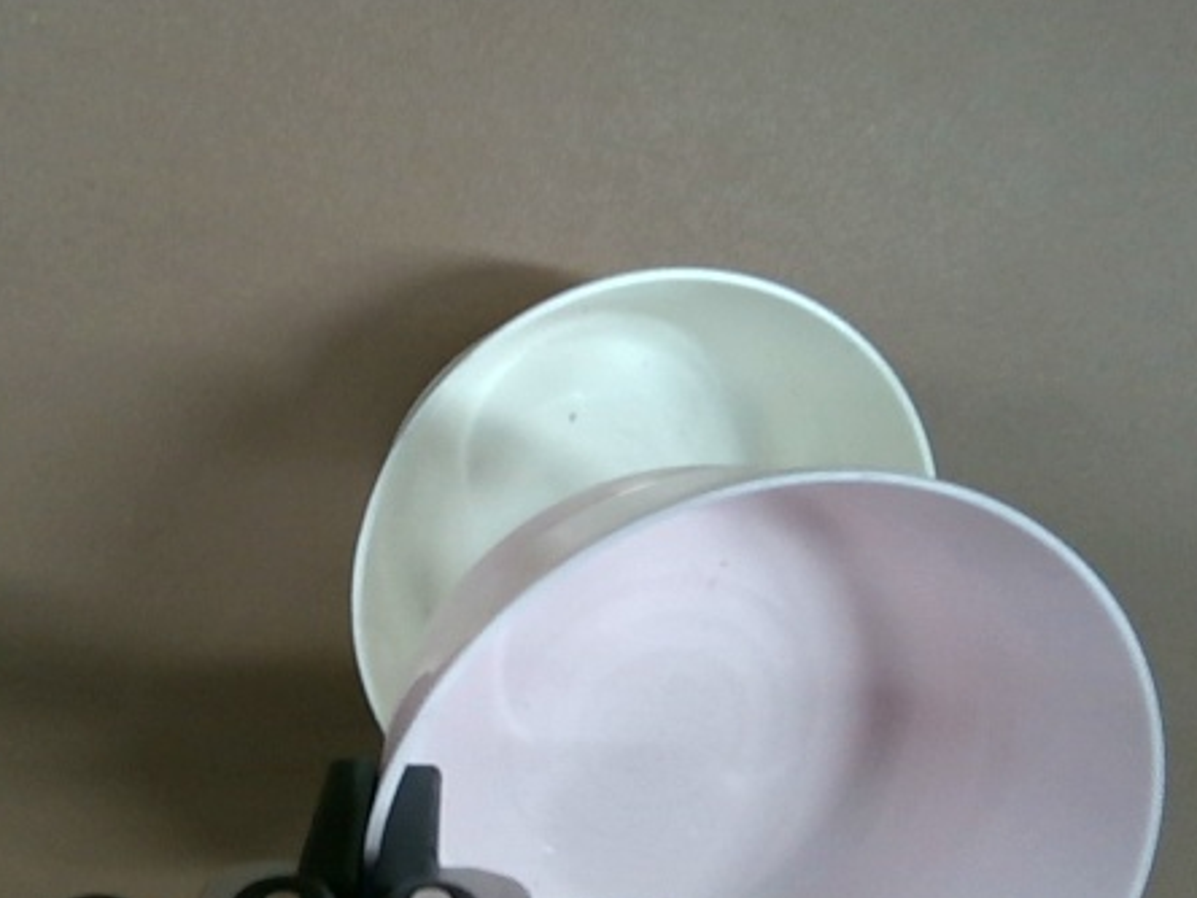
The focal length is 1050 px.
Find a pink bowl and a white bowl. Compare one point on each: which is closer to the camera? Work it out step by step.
Pink bowl: pixel (815, 756), depth ≈ 18.1 cm
White bowl: pixel (613, 395), depth ≈ 21.8 cm
Comparison: 18.1 < 21.8
Closer to the camera: pink bowl
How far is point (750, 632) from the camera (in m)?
0.176
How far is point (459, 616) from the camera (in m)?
0.154
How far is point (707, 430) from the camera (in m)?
0.223
